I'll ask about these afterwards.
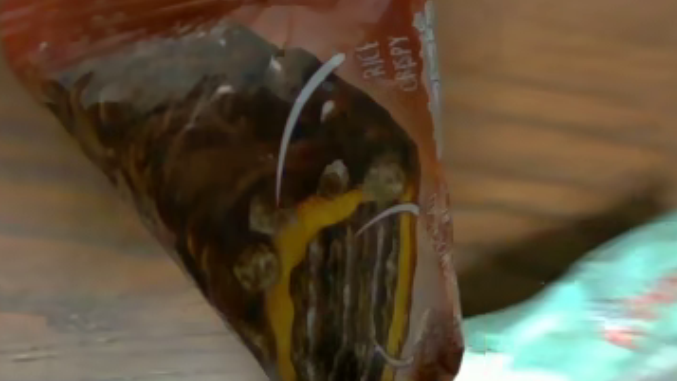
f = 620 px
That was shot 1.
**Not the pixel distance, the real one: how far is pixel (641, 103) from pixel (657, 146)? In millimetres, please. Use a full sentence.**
The actual distance between pixel (641, 103) and pixel (657, 146) is close to 16 mm.

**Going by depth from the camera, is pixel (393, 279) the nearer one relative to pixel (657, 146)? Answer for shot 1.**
yes

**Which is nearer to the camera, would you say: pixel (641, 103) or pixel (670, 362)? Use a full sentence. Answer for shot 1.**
Of pixel (641, 103) and pixel (670, 362), the shallower in depth is pixel (670, 362).

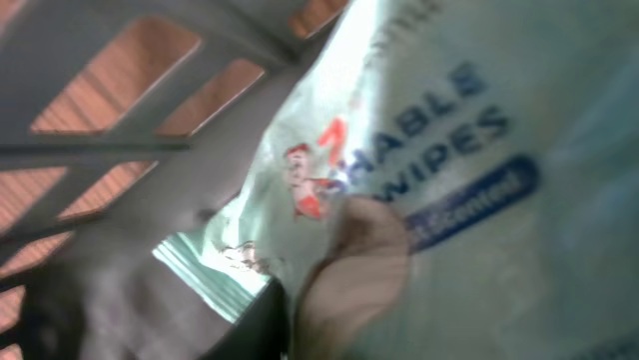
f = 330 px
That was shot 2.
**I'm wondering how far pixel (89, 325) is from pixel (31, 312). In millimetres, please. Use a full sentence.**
Measured point to point, pixel (31, 312) and pixel (89, 325) are 18 mm apart.

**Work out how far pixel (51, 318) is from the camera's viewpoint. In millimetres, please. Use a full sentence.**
In this image, the depth of pixel (51, 318) is roughly 114 mm.

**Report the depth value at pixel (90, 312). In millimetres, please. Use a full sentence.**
The depth at pixel (90, 312) is 119 mm.

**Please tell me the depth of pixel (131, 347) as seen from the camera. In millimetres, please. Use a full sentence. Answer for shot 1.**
The depth at pixel (131, 347) is 157 mm.

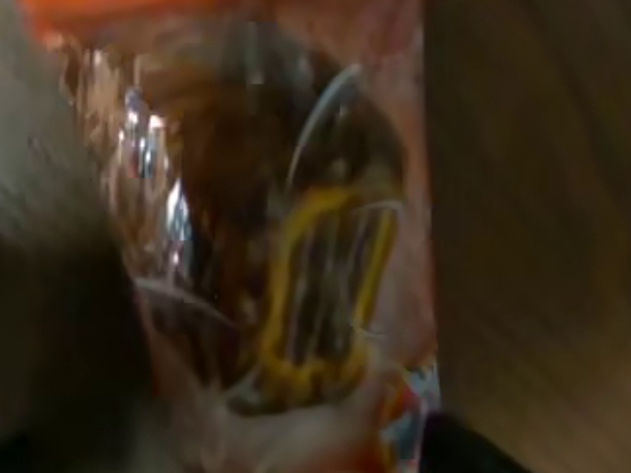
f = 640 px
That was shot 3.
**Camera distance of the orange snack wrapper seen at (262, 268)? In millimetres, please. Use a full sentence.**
Relative to the camera, the orange snack wrapper seen at (262, 268) sits at a depth of 69 mm.

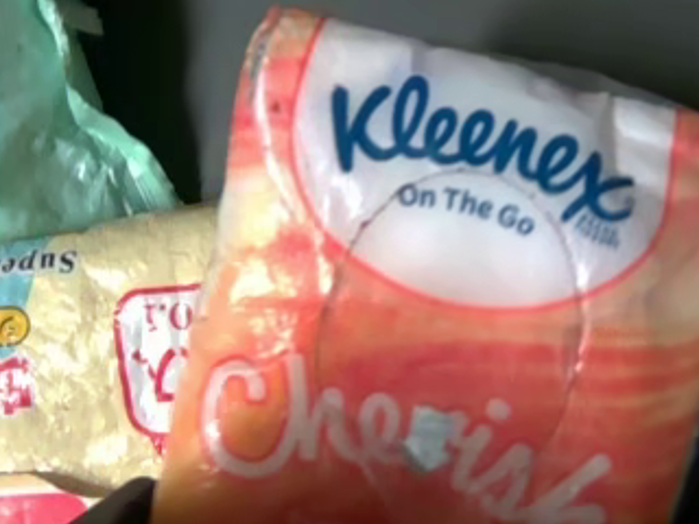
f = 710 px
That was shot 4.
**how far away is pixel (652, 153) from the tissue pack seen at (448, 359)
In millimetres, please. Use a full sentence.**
A string stretched from the tissue pack seen at (448, 359) to pixel (652, 153) would measure 26 mm.

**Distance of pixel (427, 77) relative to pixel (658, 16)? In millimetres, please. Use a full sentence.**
The actual distance between pixel (658, 16) and pixel (427, 77) is close to 63 mm.

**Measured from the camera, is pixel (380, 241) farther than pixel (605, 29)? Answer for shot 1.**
no

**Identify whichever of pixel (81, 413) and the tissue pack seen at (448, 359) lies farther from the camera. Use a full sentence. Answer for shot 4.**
Given pixel (81, 413) and the tissue pack seen at (448, 359), the farther one from the lens is pixel (81, 413).

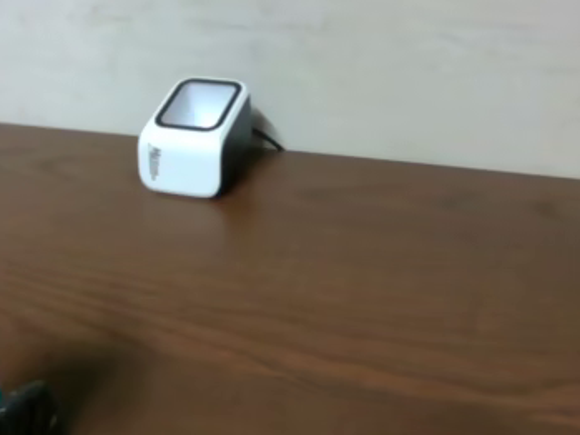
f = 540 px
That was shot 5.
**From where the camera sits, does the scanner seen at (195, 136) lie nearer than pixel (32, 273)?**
no

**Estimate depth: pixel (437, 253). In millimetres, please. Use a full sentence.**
Pixel (437, 253) has a depth from the camera of 437 mm.

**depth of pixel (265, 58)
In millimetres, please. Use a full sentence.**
The camera is separated from pixel (265, 58) by 581 mm.

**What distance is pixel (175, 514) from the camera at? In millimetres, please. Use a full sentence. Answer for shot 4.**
From where the picture was taken, pixel (175, 514) is about 75 mm away.

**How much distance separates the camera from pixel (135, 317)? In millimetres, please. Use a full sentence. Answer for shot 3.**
From the look of it, pixel (135, 317) is 91 mm from the camera.

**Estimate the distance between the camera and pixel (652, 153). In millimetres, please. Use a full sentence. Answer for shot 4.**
The photo places pixel (652, 153) at a depth of 62 mm.

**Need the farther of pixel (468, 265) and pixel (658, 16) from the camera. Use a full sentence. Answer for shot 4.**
When pixel (468, 265) and pixel (658, 16) are compared by camera distance, the farther is pixel (658, 16).

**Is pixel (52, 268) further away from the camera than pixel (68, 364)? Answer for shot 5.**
yes

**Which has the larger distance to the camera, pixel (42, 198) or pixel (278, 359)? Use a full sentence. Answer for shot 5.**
Depth comparison of pixel (42, 198) and pixel (278, 359): the farther is pixel (42, 198).

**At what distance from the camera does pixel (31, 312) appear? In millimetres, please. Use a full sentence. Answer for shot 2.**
The distance between the lens and pixel (31, 312) is 110 mm.

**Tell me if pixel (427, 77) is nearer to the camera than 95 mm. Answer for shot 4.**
yes

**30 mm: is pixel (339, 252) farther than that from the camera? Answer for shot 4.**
yes

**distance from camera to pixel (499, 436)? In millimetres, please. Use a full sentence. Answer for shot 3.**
The depth of pixel (499, 436) is 122 mm.

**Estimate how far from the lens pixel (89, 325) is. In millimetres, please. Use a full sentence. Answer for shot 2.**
The distance from the camera to pixel (89, 325) is 120 mm.

